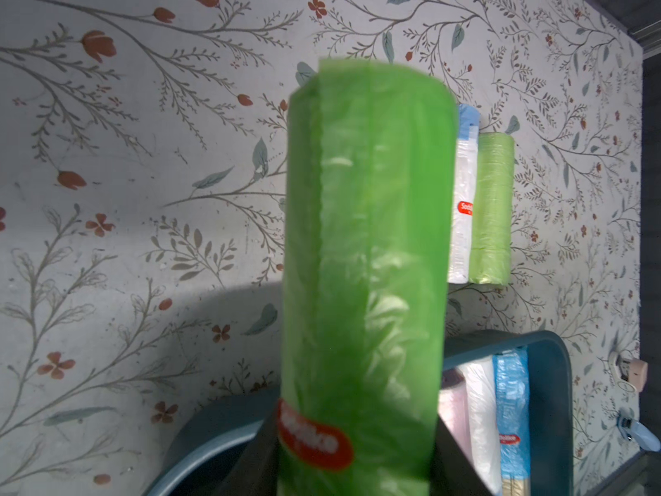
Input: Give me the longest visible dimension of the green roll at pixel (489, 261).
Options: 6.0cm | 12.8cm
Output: 12.8cm
